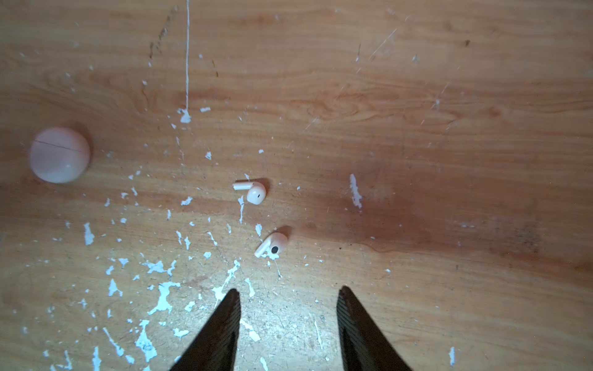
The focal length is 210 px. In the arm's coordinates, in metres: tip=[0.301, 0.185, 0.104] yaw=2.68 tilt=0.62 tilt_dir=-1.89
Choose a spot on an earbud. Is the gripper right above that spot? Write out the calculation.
Earbud: pixel (256, 195)
Going straight down, the gripper lands at: (301, 259)
Gap right in the picture: about -0.039 m
Gap up in the picture: about 0.052 m
Picture right, in the arm's axes = (cos(yaw), sin(yaw)) = (cos(2.68), sin(2.68)) = (-0.895, 0.445)
Picture up, in the arm's axes = (-sin(yaw), cos(yaw)) = (-0.445, -0.895)
Move = gap right * picture right + gap up * picture up = -0.039 * (-0.895, 0.445) + 0.052 * (-0.445, -0.895) = (0.012, -0.064) m
New position = tip + move = (0.301, 0.185) + (0.012, -0.064) = (0.313, 0.121) m
Length of the move = sqrt(0.012^2 + (-0.064)^2) = 0.065 m
Lined up (within 0.02 m)? 0.065 >= 0.02, so no
